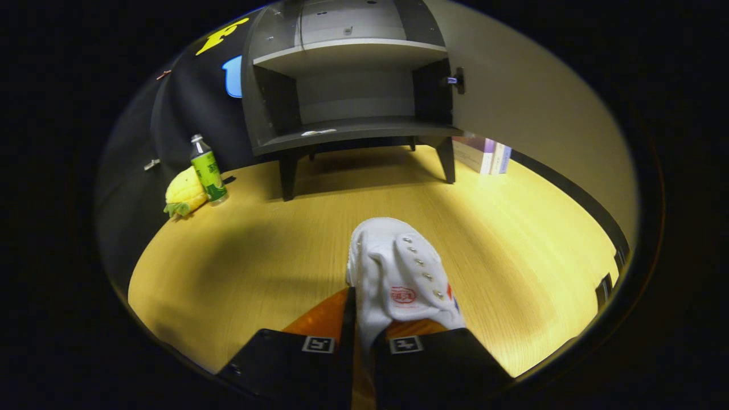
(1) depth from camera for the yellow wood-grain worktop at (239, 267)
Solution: 0.193 m
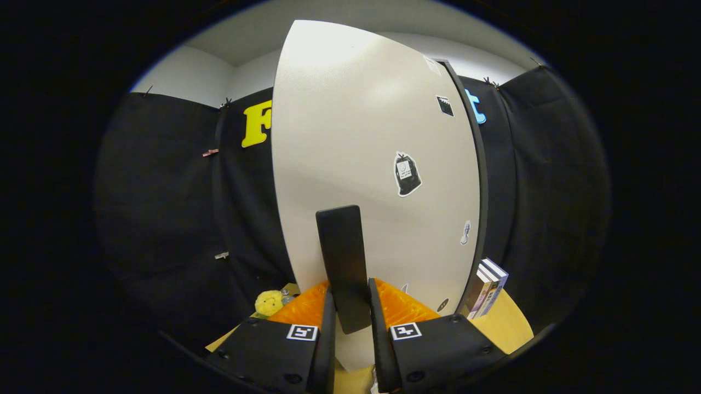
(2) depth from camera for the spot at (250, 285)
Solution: 0.798 m
